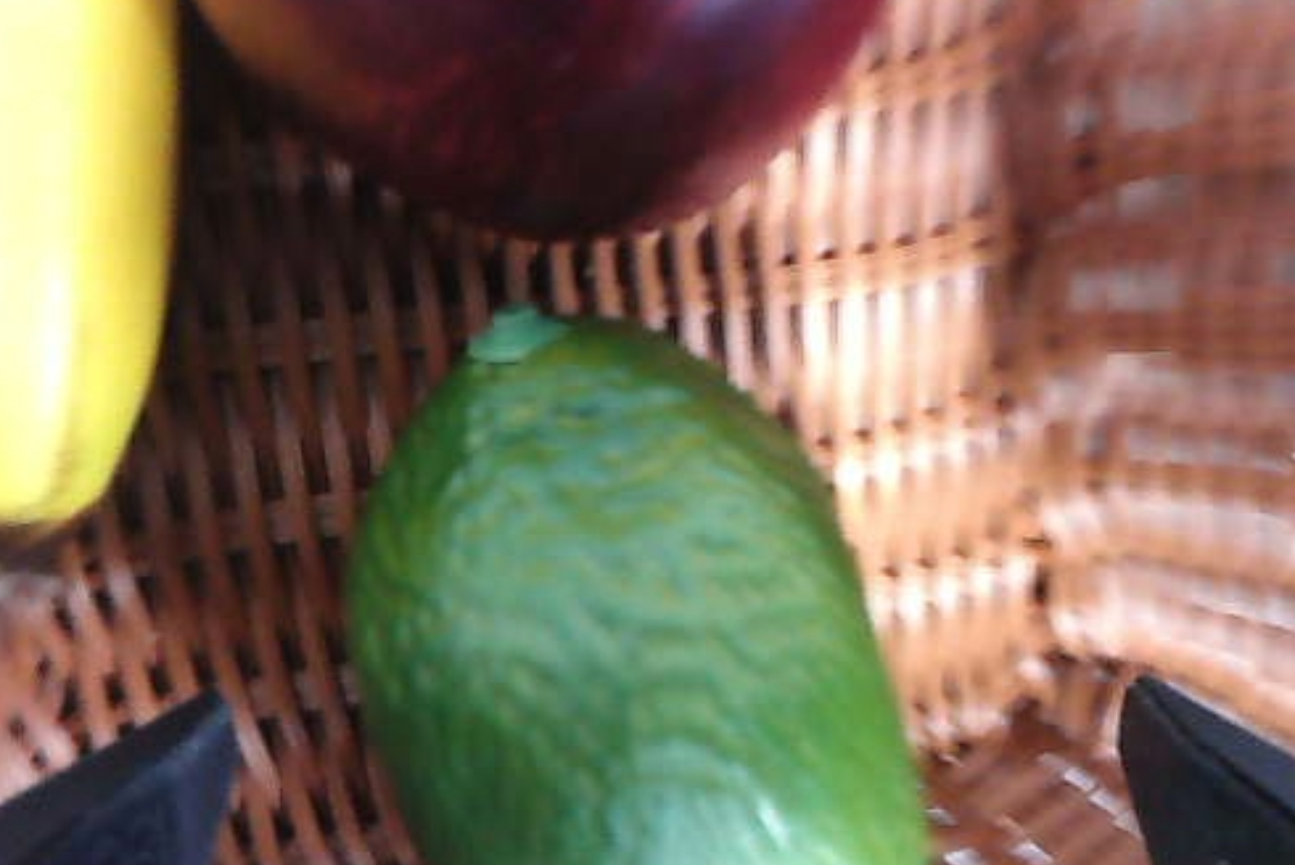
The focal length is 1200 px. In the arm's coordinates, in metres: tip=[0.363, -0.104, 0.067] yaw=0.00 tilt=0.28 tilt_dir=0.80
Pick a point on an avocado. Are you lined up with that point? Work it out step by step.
Avocado: at (640, 707)
Where the gripper would land: (692, 718)
Error right in the picture ≈ -0.008 m
Error up in the picture ≈ 0.009 m
Picture right, in the arm's axes = (cos(yaw), sin(yaw)) = (cos(0.00), sin(0.00)) = (1.000, 0.000)
Picture up, in the arm's axes = (-sin(yaw), cos(yaw)) = (0.000, 1.000)
Move = error right × picture right + error up × picture up = -0.008 × (1.000, 0.000) + 0.009 × (0.000, 1.000) = (-0.008, 0.009) m
Target = tip + move = (0.363, -0.104) + (-0.008, 0.009) = (0.355, -0.095) m
Distance to move = √((-0.008)² + 0.009²) = 0.012 m
Lined up (within 0.02 m)? 0.012 < 0.02, so yes
